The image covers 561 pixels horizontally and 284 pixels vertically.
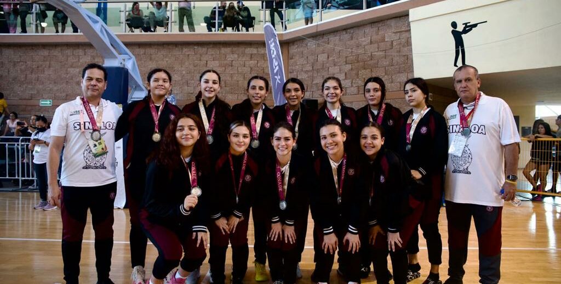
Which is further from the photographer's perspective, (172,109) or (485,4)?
(485,4)

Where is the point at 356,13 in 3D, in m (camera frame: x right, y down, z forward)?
(2.03, -3.44, 9.74)

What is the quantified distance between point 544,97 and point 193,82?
12.0 metres

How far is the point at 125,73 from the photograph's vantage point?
6055mm

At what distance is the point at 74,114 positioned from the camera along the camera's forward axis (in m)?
2.82

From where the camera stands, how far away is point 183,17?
471 inches

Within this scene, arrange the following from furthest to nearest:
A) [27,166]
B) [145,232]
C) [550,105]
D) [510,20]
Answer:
[550,105], [27,166], [510,20], [145,232]

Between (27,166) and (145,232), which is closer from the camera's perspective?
(145,232)

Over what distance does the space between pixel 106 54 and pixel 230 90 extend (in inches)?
239

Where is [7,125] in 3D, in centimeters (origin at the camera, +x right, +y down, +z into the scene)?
(-759, -47, 1014)

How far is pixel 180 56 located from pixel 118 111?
9.68 meters

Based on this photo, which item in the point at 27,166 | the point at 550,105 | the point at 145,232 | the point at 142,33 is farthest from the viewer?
the point at 550,105

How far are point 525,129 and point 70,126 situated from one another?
17023mm

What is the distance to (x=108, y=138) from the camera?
2.93 meters

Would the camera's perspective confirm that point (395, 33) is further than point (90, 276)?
Yes

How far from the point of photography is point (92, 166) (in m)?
2.80

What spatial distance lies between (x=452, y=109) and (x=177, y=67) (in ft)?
35.0

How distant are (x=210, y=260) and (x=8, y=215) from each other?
476 cm

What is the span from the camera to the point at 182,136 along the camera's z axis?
2.73 meters

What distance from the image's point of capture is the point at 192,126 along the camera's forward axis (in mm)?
2748

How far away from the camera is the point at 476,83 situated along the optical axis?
113 inches

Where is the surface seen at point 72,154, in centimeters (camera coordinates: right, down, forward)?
(-160, 10, 279)

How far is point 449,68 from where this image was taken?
8320 mm
